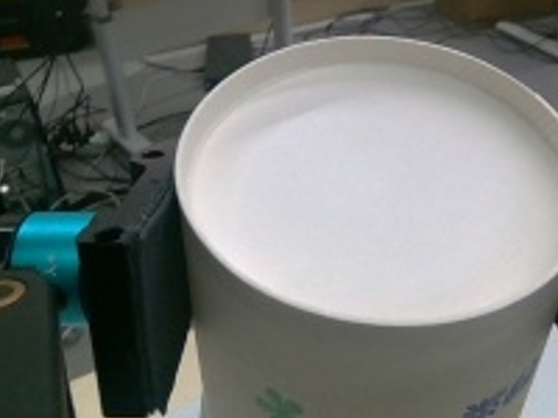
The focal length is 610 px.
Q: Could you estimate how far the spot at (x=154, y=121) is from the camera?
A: roughly 2.064 metres
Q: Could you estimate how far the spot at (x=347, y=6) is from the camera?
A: roughly 2.767 metres
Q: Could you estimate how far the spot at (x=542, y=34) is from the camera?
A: roughly 2.385 metres
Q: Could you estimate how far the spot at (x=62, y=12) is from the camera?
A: roughly 2.507 metres
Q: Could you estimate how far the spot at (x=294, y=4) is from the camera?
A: roughly 2.667 metres
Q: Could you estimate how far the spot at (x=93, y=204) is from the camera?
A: roughly 1.639 metres
